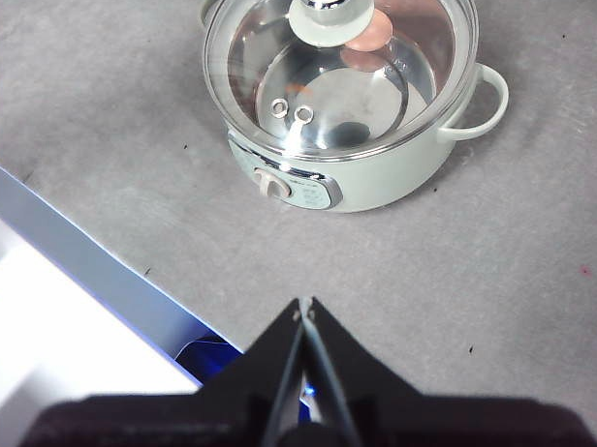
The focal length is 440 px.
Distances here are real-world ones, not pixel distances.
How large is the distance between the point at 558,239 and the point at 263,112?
1.075 ft

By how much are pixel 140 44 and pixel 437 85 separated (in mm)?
414

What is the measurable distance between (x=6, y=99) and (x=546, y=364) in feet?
2.406

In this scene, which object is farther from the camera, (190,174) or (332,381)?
(190,174)

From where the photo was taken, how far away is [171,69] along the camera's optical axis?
0.584 m

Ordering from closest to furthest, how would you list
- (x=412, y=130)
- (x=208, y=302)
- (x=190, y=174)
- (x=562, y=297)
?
(x=412, y=130) < (x=562, y=297) < (x=208, y=302) < (x=190, y=174)

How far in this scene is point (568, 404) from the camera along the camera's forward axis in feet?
1.246

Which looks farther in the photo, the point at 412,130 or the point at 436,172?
the point at 436,172

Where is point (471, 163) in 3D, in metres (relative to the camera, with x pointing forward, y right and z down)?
(0.468, 0.186, -0.064)

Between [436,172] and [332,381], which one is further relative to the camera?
[436,172]

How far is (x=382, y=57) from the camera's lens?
0.480 m

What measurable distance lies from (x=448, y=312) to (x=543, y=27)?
355mm

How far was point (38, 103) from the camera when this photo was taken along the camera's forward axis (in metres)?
0.604

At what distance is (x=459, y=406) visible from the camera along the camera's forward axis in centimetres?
5.6

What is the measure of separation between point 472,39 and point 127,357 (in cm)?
45.0

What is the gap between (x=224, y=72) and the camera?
413mm

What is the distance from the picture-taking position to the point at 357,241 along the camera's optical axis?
0.463 meters

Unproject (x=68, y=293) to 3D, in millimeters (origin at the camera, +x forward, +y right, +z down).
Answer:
(498, -259, 79)

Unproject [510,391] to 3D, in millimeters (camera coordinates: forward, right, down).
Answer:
(391, 190, 151)

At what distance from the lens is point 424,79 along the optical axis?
1.502 feet

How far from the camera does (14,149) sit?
1.915ft

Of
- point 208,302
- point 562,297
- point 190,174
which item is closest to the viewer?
point 562,297

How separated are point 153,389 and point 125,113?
1.129ft
